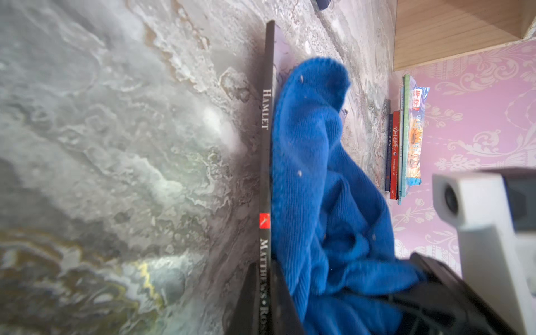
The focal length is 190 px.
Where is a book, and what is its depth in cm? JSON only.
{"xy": [393, 190], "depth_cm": 46.1}
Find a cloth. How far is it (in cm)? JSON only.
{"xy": [332, 229], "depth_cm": 14.0}
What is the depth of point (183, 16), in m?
0.082
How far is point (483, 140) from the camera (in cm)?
51.8
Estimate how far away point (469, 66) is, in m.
0.539
